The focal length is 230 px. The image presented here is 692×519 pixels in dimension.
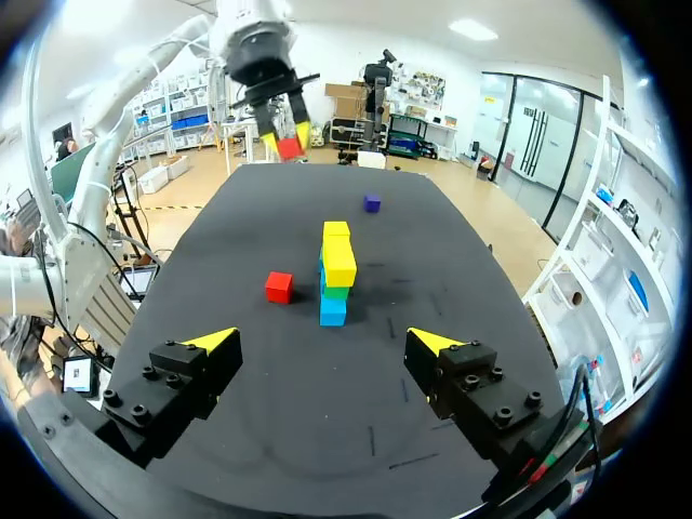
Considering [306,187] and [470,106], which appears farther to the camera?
[470,106]

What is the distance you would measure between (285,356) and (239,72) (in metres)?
0.34

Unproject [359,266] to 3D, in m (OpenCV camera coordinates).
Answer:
(0.047, 0.024, 0.377)

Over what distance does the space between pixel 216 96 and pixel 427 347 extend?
448.1 cm

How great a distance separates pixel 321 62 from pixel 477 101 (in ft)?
11.38

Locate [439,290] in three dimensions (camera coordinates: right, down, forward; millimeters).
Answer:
(179, 64, 345)

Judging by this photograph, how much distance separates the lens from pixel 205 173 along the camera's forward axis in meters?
2.62

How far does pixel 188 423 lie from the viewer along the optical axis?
0.158ft

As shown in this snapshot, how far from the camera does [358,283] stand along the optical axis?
347mm

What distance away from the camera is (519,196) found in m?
2.94

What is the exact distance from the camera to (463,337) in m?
0.28

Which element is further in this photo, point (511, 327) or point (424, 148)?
point (424, 148)

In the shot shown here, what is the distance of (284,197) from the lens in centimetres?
54.5

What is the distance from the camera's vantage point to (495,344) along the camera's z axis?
10.30 inches

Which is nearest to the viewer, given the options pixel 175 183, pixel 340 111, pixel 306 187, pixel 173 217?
pixel 306 187

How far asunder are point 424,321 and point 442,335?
1.38 inches

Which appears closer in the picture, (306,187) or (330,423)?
(330,423)

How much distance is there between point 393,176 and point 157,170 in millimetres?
3143

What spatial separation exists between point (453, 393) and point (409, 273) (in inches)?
13.10

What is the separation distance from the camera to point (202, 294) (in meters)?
0.30

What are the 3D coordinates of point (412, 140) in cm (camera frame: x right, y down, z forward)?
(155.5, -214.6, 381.8)

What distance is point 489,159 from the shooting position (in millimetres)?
3519

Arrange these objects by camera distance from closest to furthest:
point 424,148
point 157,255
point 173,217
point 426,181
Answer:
point 426,181, point 157,255, point 173,217, point 424,148
